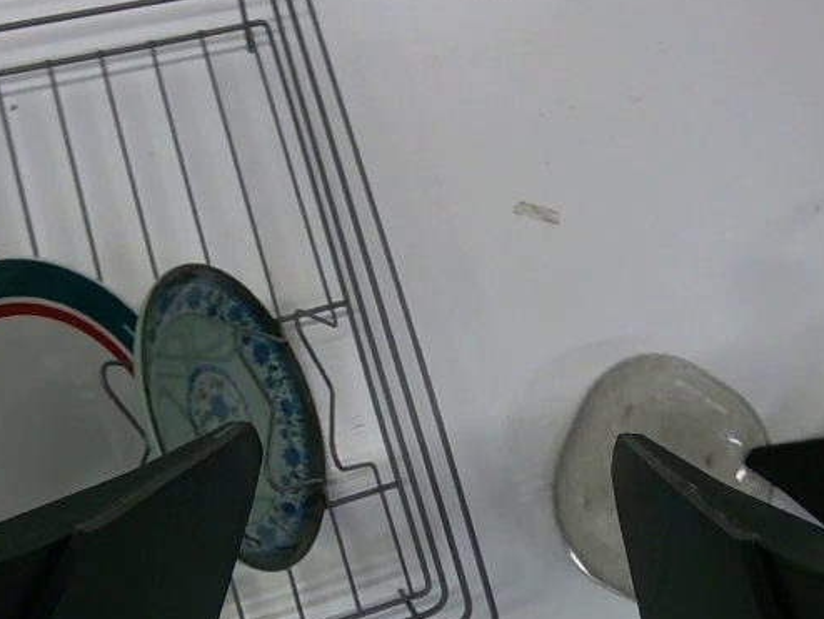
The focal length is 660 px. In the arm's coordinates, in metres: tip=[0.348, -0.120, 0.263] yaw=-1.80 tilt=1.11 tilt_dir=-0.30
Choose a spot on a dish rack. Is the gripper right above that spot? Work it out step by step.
Dish rack: pixel (411, 446)
Spot straight below the gripper: (394, 485)
Error right in the picture: about 0.010 m
Error up in the picture: about 0.024 m
Picture right, in the arm's axes = (cos(yaw), sin(yaw)) = (cos(-1.80), sin(-1.80)) = (-0.227, -0.974)
Picture up, in the arm's axes = (-sin(yaw), cos(yaw)) = (0.974, -0.227)
Move = error right * picture right + error up * picture up = 0.010 * (-0.227, -0.974) + 0.024 * (0.974, -0.227) = (0.021, -0.015) m
Target = tip + move = (0.348, -0.120) + (0.021, -0.015) = (0.369, -0.135) m
Distance to move = sqrt(0.021^2 + (-0.015)^2) = 0.026 m
Lined up (within 0.02 m)? 0.026 >= 0.02, so no
